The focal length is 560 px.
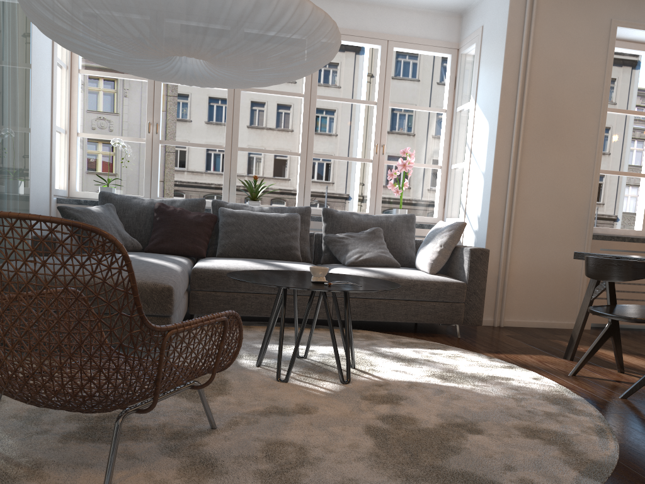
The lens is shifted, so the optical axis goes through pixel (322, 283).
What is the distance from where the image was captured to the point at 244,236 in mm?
4297

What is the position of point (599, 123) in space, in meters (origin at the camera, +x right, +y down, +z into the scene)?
(2.27, -1.31, 4.58)

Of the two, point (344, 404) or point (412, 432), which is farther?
point (344, 404)

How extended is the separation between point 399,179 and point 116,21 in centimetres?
5331

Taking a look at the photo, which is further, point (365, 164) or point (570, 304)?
point (365, 164)

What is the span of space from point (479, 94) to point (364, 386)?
3.27 m

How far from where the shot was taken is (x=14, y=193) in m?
3.65

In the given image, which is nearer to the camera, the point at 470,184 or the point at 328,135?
the point at 470,184

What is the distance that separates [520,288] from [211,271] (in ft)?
8.46

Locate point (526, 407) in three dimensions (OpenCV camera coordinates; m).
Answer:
(0.89, 0.54, 2.42)

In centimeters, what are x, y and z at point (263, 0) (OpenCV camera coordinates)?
(-23, -109, 214)

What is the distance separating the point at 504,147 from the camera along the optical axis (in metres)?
4.47

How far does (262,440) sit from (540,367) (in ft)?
6.64

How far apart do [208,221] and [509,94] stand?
259 cm

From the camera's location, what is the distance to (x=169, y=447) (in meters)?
1.76

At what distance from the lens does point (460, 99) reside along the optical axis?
17.2 metres

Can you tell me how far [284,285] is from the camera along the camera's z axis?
7.69 ft

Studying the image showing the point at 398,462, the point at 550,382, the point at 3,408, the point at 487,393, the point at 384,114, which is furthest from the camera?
the point at 384,114

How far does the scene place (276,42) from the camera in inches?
93.4

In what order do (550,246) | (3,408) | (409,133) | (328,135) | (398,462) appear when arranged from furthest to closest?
(328,135), (409,133), (550,246), (3,408), (398,462)

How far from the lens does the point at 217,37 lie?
2.28m

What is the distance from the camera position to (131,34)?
229cm

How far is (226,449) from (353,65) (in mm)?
58981
